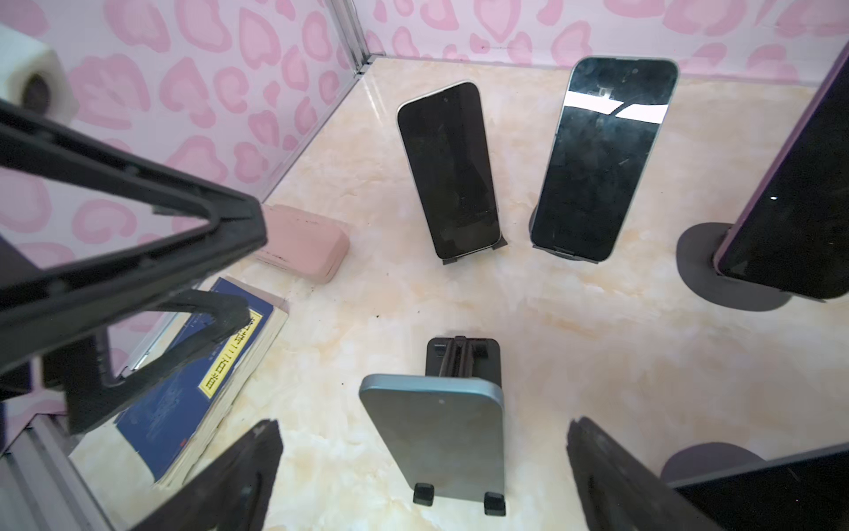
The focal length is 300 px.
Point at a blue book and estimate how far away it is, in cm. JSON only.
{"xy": [160, 421], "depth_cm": 31.9}
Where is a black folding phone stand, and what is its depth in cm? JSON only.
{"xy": [735, 294], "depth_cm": 25.6}
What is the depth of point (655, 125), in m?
0.220
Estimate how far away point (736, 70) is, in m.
0.373
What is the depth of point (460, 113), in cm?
24.4
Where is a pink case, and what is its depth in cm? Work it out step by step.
Position in the image: (307, 244)
Opposite edges: (289, 271), (310, 213)
Apparent span = √((310 - 289)² + (271 - 213)²) = 62 px
True span ≈ 7.7 cm
Depth = focal length · true span / apparent span = 300 · 7.7 / 62 = 37.3 cm
